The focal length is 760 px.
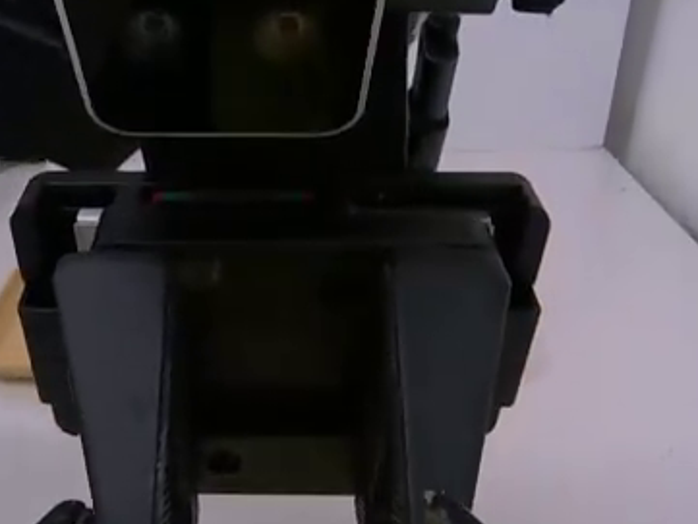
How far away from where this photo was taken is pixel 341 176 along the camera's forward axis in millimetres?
142

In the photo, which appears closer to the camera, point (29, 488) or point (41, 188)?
point (41, 188)

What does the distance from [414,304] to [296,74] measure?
0.135 feet

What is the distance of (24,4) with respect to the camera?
0.603 ft

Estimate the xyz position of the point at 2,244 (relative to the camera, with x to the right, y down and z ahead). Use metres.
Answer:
(-0.313, -0.016, 0.652)

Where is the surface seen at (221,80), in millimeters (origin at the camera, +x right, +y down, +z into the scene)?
(-18, -25, 102)

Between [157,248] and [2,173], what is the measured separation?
75.6cm

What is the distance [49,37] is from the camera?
0.608 feet

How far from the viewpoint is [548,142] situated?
878mm

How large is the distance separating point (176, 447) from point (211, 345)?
0.025m

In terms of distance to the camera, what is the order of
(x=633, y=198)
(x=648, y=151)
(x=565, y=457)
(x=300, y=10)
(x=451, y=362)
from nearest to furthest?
(x=300, y=10)
(x=451, y=362)
(x=565, y=457)
(x=633, y=198)
(x=648, y=151)

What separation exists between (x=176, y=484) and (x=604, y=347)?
48.4cm

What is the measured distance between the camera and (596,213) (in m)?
0.730

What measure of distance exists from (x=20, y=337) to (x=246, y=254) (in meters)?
0.459

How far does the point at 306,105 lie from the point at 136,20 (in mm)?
27

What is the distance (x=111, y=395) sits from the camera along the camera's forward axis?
4.22 inches

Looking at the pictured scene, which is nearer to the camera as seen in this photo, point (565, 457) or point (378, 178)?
point (378, 178)

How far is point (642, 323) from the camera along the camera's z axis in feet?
1.892

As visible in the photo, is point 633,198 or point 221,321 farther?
point 633,198

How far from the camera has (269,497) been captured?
1.357 feet

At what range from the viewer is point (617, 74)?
0.854 m

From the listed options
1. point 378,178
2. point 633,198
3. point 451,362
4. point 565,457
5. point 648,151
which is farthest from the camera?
point 648,151

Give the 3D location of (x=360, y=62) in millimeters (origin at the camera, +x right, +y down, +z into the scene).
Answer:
(1, -27, 102)
